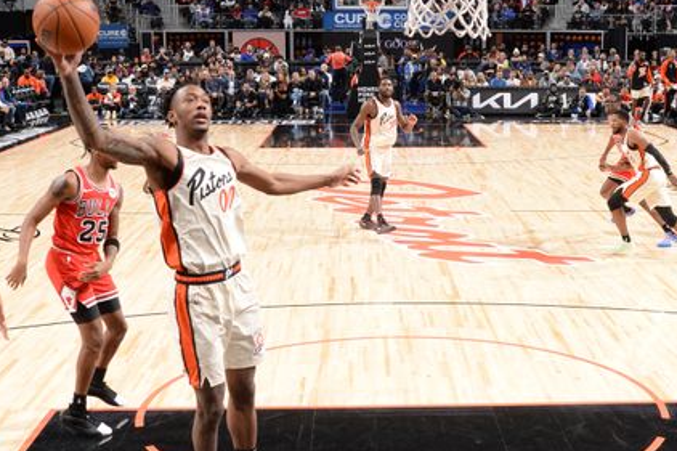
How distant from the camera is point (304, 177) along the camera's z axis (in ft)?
15.2

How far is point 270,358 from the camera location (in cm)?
729

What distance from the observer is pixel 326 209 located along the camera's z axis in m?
13.1

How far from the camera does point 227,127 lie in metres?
22.6

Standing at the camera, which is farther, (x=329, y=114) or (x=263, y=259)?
(x=329, y=114)

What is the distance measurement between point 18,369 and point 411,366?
2.58 metres

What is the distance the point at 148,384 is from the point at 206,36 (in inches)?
978

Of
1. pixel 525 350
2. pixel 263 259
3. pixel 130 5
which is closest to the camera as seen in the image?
pixel 525 350

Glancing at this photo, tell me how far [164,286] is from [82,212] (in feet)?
12.1

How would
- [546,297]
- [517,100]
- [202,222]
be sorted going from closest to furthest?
[202,222]
[546,297]
[517,100]

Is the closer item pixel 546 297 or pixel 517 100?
pixel 546 297

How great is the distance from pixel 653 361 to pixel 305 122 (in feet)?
54.8

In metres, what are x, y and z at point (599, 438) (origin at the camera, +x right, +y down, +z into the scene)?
(1.42, 1.17, 5.71)

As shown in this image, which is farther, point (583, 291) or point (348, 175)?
point (583, 291)

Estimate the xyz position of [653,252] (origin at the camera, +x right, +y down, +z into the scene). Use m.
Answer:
(3.14, 0.27, 10.40)

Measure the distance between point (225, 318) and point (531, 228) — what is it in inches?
306

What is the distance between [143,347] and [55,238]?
1.80m

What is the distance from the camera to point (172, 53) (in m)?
28.5

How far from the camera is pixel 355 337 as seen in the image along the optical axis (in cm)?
772

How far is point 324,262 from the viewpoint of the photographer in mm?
10227

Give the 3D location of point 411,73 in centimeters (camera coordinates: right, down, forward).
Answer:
(169, -351, 2442)

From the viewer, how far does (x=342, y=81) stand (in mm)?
25072

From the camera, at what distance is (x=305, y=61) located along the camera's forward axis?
26.6 m
